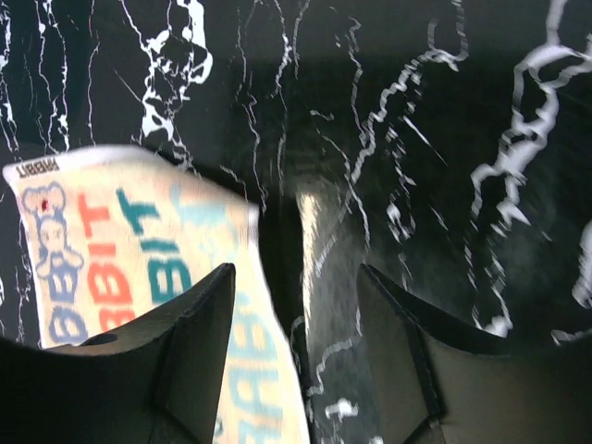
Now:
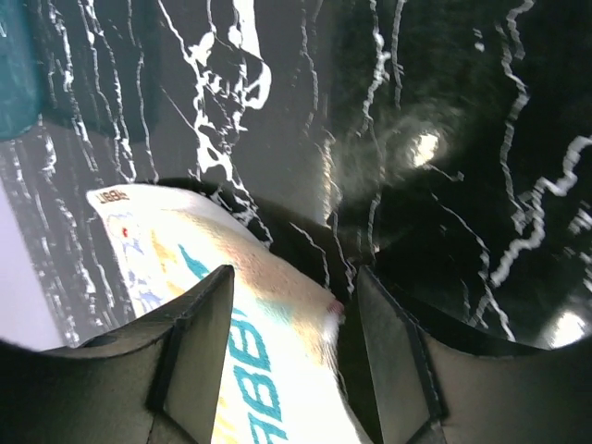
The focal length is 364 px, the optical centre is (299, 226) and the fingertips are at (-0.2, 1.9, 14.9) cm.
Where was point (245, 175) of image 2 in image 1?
[184, 134]
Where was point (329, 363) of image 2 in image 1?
[253, 239]
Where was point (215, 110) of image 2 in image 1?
[164, 86]
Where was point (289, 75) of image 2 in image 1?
[227, 59]
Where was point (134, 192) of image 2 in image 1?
[66, 160]
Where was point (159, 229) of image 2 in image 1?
[91, 191]
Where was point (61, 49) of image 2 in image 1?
[2, 36]
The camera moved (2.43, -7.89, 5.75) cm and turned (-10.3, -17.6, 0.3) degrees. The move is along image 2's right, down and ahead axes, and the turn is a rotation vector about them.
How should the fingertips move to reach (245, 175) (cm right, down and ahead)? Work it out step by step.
Match in image 1: (184, 134)
Lens distortion: small
Corrected for the turn = (184, 134) rotated by (10.3, 17.6, -0.3) degrees = (296, 67)
Shift in y = 67 - 175 = -108 px
Pixels from centre = 67 - 226 = -159 px
Depth = (focal length · move down - pixels from centre · move ahead) / shift = (364 · (-7.89) - (-159) · 5.75) / (-108) = (-2871.96 - (-914.25)) / (-108) = -1957.71 / (-108) = 18.1 cm
Right of the camera = (x - centre x) · depth / focal length = (245 - 299) · 18.1 / 364 = -2.7 cm
Down from the camera = (y - centre y) · depth / focal length = (175 - 226) · 18.1 / 364 = -2.5 cm
Offset = (right, down, depth) - fingertips = (-2.7, -2.5, 18.1) - (-0.2, 1.9, 14.9) = (-2.5, -4.4, 3.2) cm
Between the fingers? no
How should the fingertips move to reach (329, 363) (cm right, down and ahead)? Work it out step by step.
Match in image 1: (253, 239)
Lens distortion: small
Corrected for the turn = (253, 239) rotated by (10.3, 17.6, -0.3) degrees = (366, 172)
Shift in y = 172 - 363 = -191 px
Pixels from centre = 172 - 226 = -54 px
Depth = (focal length · move down - pixels from centre · move ahead) / shift = (364 · (-7.89) - (-54) · 5.75) / (-191) = (-2871.96 - (-310.5)) / (-191) = -2561.46 / (-191) = 13.4 cm
Right of the camera = (x - centre x) · depth / focal length = (329 - 299) · 13.4 / 364 = 1.1 cm
Down from the camera = (y - centre y) · depth / focal length = (363 - 226) · 13.4 / 364 = 5.0 cm
Offset = (right, down, depth) - fingertips = (1.1, 5.0, 13.4) - (-0.2, 1.9, 14.9) = (1.3, 3.1, -1.5) cm
Between the fingers? maybe
